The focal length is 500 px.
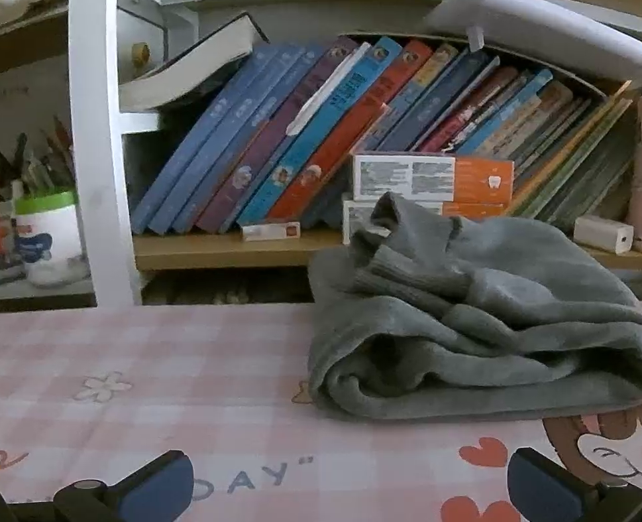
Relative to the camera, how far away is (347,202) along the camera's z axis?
1.392 ft

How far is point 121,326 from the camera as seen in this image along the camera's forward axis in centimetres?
37.5

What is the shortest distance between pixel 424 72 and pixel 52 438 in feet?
1.415

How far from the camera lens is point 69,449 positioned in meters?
0.223

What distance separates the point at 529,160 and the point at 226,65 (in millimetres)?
310

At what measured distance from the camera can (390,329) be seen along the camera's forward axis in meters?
0.233

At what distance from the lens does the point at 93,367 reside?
1.022 ft

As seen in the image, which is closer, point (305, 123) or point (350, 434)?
point (350, 434)

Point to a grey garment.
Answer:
(478,321)

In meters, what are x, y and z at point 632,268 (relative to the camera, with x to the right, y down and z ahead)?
(0.307, -0.002, 0.422)

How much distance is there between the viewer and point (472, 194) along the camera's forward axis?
1.377 ft

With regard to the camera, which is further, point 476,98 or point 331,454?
point 476,98

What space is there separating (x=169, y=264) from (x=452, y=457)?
1.019 feet

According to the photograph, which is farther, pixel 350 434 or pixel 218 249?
pixel 218 249

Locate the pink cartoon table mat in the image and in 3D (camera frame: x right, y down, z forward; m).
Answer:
(153, 381), at (-0.107, 0.073, 0.293)

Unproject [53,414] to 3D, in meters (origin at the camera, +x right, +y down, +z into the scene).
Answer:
(-0.162, 0.086, 0.255)

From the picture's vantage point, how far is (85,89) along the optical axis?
1.206ft

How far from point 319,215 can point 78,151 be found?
23.4 cm

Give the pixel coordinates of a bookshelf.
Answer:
(329, 242)

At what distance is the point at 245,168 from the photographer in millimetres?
471
